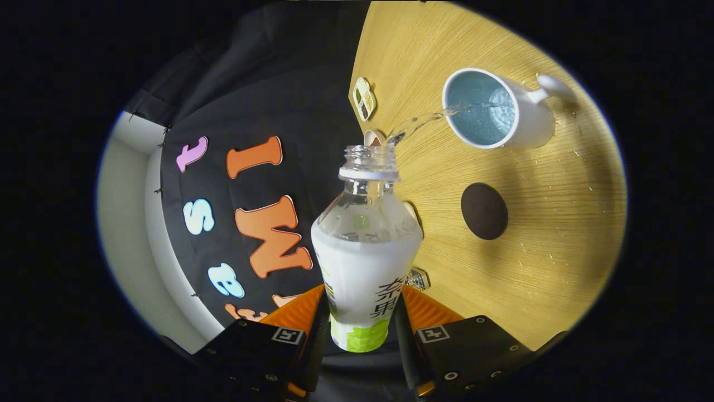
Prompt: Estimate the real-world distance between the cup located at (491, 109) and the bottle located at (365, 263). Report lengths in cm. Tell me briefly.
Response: Straight-line distance, the cup located at (491, 109) to the bottle located at (365, 263): 23.0 centimeters.

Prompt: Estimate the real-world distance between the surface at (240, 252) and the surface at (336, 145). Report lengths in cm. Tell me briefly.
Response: Straight-line distance, the surface at (240, 252) to the surface at (336, 145): 73.1 centimeters.

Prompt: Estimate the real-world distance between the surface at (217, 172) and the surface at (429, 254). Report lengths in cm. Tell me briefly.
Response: Straight-line distance, the surface at (217, 172) to the surface at (429, 254): 100.9 centimeters.

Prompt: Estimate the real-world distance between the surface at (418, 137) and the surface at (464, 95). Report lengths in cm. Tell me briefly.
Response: Straight-line distance, the surface at (418, 137) to the surface at (464, 95): 23.4 centimeters.

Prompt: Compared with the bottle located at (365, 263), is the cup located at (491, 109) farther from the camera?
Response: yep

